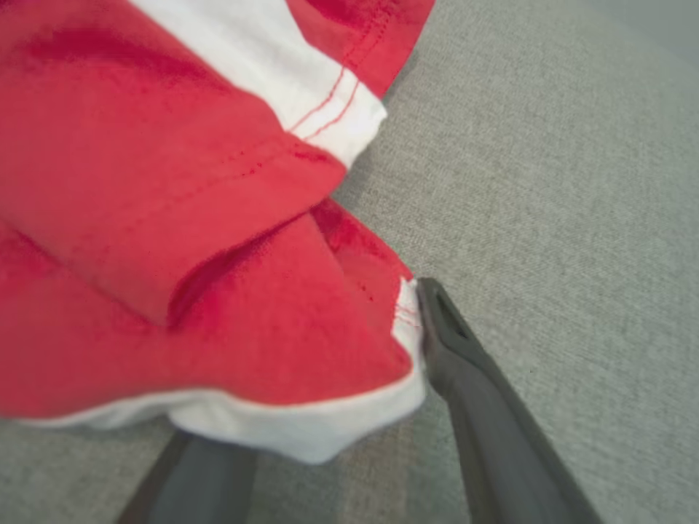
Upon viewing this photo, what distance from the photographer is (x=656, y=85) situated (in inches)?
7.64

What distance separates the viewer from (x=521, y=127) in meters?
0.15

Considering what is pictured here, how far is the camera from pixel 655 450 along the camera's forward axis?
10.6 centimetres

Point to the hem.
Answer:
(403, 320)

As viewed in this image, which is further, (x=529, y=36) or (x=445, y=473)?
(x=529, y=36)

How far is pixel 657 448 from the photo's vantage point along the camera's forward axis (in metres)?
0.11

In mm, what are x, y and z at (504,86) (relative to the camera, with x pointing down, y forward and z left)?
(-76, 155, -67)

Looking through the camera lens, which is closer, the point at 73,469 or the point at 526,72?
the point at 73,469

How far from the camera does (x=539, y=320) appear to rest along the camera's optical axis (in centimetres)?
11.3

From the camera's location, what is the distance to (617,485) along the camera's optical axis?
0.10 meters

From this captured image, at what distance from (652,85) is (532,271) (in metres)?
0.16

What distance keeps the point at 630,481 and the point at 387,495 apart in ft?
0.24

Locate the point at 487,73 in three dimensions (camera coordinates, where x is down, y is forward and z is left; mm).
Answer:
(-83, 156, -60)

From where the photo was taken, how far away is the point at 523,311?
112 mm

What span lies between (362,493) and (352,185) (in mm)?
85

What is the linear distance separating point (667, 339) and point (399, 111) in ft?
0.41

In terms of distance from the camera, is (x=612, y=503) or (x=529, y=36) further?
(x=529, y=36)

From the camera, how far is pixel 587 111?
16.4 centimetres
